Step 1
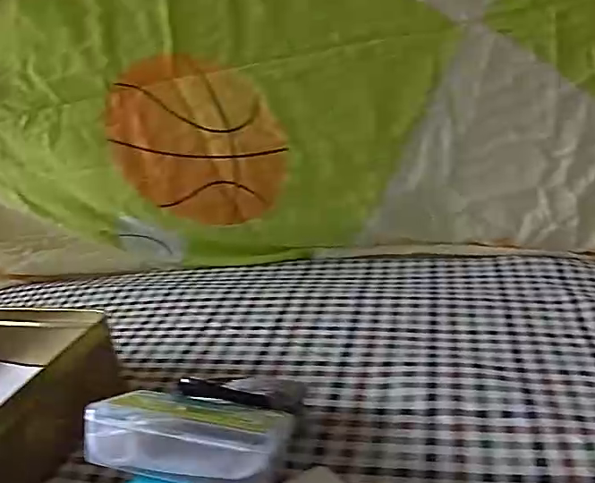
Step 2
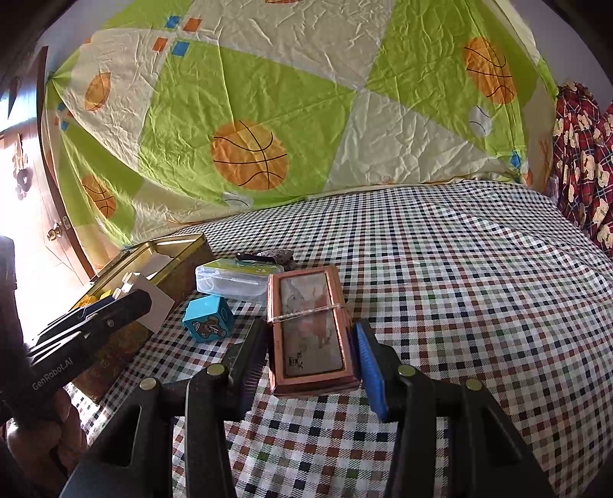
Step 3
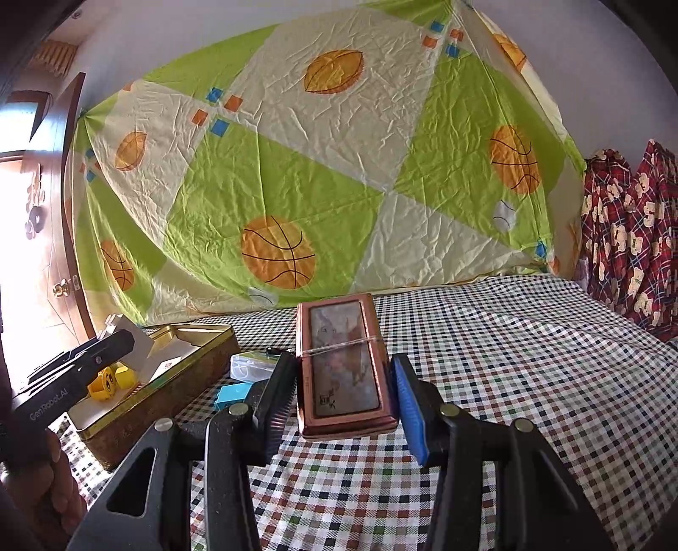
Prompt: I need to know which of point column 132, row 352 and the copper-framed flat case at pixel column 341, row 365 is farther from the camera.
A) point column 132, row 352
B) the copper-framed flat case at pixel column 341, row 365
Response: A)

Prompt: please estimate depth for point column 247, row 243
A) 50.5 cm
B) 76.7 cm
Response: A)

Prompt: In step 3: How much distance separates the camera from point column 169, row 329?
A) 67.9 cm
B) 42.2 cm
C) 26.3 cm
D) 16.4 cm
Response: B)

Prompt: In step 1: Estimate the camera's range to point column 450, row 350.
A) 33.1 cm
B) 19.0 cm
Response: A)

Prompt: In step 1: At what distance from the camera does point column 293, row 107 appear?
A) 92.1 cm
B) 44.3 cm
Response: B)

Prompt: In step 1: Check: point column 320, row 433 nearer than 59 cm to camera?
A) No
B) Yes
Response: B)

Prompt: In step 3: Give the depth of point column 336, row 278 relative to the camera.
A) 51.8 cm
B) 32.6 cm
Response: A)

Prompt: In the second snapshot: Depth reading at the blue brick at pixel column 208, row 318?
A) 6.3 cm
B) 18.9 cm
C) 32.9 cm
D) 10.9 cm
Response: B)

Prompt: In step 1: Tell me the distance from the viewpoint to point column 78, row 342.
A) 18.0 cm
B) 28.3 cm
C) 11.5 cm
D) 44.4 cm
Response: B)

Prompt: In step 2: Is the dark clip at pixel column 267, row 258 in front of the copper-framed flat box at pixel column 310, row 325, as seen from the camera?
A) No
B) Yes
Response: A)

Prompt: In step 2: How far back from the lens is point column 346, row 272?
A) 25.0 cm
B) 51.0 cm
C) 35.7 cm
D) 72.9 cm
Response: A)

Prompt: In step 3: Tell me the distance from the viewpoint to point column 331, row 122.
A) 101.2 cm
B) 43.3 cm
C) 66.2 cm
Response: B)

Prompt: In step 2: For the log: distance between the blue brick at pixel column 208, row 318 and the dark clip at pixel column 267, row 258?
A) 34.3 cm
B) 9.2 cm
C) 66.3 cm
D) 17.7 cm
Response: B)

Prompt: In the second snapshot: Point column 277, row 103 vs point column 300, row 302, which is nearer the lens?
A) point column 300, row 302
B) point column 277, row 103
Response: A)

